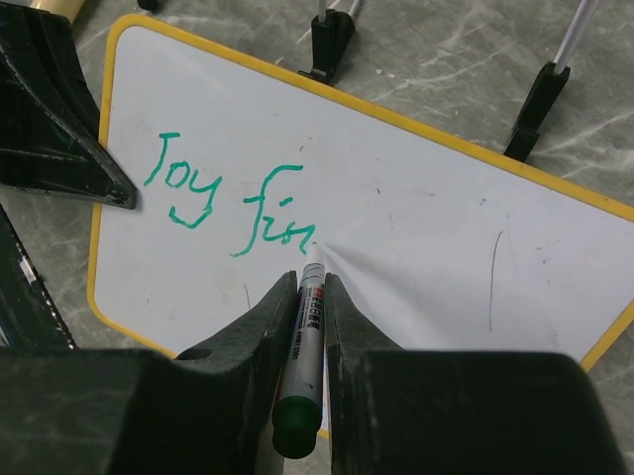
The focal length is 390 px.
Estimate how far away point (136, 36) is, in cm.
20.4
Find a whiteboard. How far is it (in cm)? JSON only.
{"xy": [463, 247], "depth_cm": 19.6}
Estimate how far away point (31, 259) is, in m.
0.387
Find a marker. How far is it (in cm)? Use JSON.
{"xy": [298, 406], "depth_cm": 8.1}
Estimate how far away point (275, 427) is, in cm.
8.1
